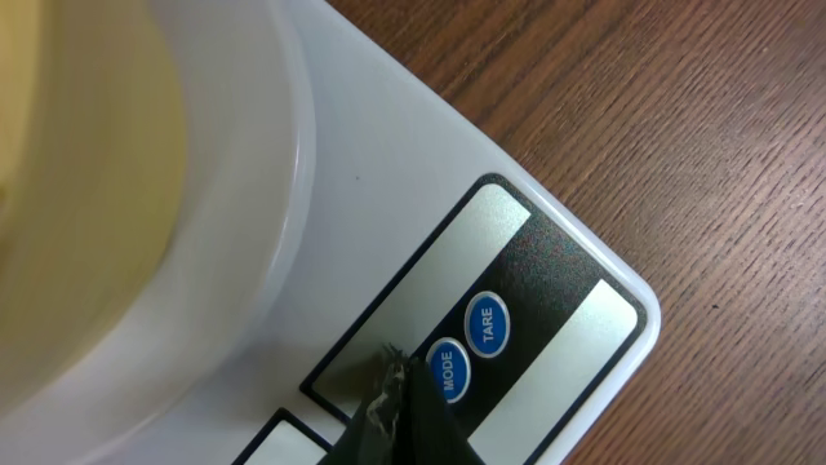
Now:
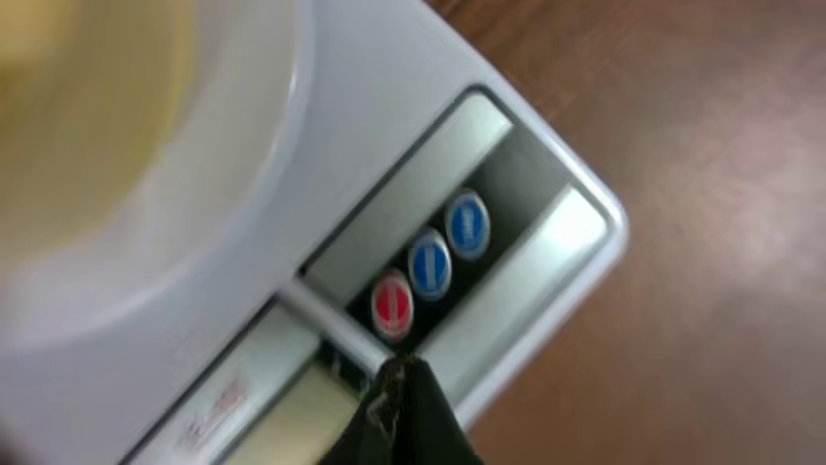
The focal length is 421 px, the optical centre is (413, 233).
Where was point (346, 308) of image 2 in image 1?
hidden
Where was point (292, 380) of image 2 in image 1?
out of view
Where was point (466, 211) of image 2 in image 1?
[485, 309]
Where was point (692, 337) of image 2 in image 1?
[742, 428]
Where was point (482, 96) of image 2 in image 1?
[496, 184]
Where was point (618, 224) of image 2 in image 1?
[649, 308]
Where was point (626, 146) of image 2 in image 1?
[652, 220]
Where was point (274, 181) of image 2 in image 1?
[277, 290]
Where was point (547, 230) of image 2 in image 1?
[574, 323]
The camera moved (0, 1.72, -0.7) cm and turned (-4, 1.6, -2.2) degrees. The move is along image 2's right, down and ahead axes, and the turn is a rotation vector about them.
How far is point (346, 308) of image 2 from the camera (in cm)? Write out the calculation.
Same point in image 1: hidden, so can't triangulate
Estimated depth ≈ 10.8 cm
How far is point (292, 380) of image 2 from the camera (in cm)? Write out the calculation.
Same point in image 1: out of view, so can't triangulate
Estimated depth ≈ 10.8 cm
